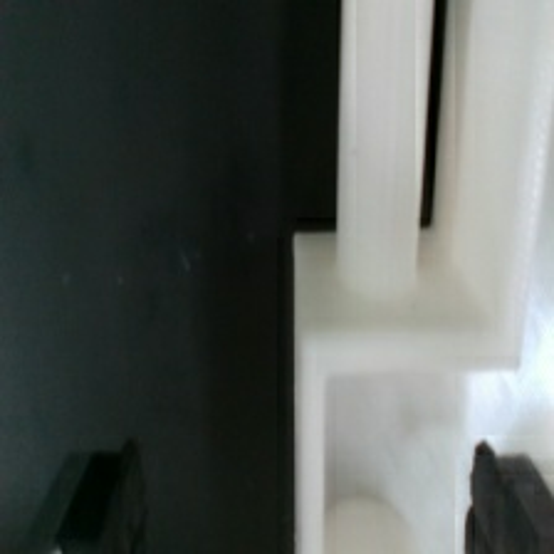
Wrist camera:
The spot at x=399, y=446 sits 9.8 cm from the camera.
The estimated depth of the spot at x=21, y=387 from the camera is 9.6 cm.
The spot at x=204, y=399 lies at roughly 9.7 cm from the camera.
Measured from the camera, the spot at x=166, y=394 is 9.6 cm away.
The spot at x=231, y=218 lies at roughly 8.8 cm from the camera.
As far as I can tell, the spot at x=179, y=228 is 8.8 cm from the camera.
The range from the camera to the spot at x=142, y=374 is 9.5 cm.
